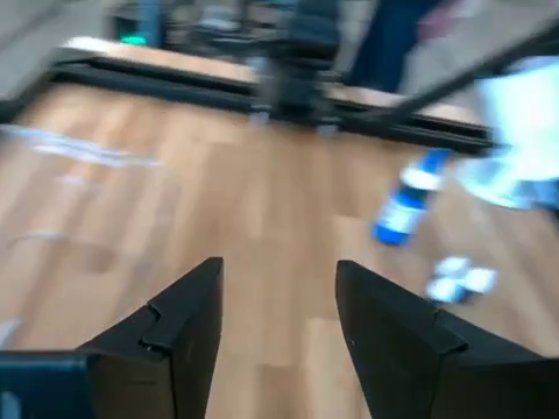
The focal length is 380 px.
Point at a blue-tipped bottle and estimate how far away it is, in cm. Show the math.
Location: (404, 211)
Opposite edges: (385, 244), (437, 149)
Apparent size = √((437 - 385)² + (244 - 149)²) = 108 px
Real size ≈ 11.8 cm
Distance = focal length · real size / apparent size = 380 · 11.8 / 108 = 41.5 cm
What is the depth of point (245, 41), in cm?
273.5
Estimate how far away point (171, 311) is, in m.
0.07
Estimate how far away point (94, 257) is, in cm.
34.7
